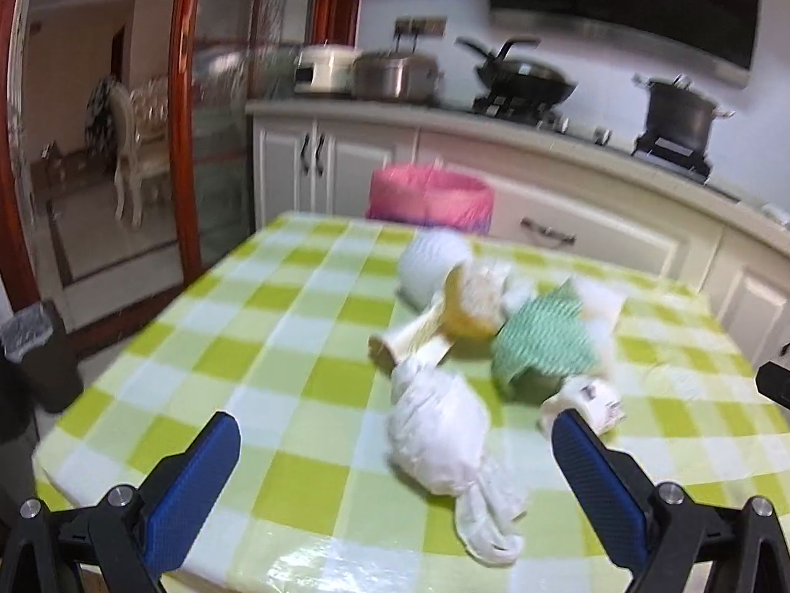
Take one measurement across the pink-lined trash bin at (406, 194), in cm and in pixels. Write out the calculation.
Physical size ≈ 23.2 cm
Edge pixels: (371, 188), (492, 205)
Apparent size = √((492 − 371)² + (205 − 188)²) = 122 px
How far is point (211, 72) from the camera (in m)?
1.14
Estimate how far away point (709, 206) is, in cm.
50.4
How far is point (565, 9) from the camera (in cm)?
81.8
